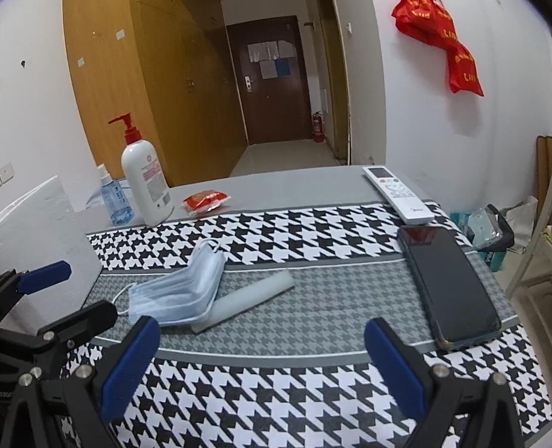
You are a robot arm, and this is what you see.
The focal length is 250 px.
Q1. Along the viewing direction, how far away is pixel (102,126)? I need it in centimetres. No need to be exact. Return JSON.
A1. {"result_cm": 123}

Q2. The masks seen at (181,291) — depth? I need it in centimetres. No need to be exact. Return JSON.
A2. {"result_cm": 19}

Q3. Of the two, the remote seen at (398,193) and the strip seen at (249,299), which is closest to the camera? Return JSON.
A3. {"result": "strip"}

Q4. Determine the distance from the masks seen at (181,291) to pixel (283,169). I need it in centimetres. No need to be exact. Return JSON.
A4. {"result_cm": 257}

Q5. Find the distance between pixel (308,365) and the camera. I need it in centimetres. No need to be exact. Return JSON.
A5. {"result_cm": 16}

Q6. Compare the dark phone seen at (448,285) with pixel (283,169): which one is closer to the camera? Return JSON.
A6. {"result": "dark phone seen at (448,285)"}

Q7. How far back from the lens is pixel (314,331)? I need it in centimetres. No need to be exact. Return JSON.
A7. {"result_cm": 19}

